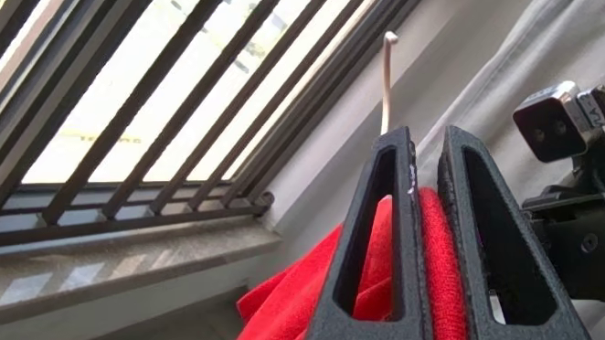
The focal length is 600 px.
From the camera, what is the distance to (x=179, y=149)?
115.4 centimetres

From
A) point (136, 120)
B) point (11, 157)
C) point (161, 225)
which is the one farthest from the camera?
point (161, 225)

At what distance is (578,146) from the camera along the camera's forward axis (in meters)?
0.352

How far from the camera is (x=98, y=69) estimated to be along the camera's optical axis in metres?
0.790

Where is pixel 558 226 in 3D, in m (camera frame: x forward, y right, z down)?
(0.313, 0.142, 0.031)

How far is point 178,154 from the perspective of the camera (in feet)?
3.801

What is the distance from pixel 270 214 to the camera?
1598 millimetres

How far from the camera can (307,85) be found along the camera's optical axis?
134.8 centimetres

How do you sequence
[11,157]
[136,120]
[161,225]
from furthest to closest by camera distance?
1. [161,225]
2. [136,120]
3. [11,157]

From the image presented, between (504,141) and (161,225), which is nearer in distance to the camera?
(504,141)

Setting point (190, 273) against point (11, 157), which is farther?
point (190, 273)

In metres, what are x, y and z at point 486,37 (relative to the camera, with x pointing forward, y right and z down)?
(1.355, 0.435, -0.311)

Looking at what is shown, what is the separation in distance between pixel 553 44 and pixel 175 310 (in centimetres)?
104.2

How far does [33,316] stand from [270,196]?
2.425 ft

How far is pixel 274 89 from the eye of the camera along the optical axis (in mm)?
1243

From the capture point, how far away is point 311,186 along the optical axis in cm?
155.8

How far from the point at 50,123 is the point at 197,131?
1.202 ft

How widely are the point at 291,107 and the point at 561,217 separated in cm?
107.3

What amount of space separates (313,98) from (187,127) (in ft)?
1.185

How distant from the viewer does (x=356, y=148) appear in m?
1.526

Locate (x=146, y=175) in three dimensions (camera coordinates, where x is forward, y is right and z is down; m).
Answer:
(1.164, -0.288, 0.011)

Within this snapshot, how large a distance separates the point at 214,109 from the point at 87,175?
0.281 metres

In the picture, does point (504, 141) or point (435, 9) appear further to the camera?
point (435, 9)
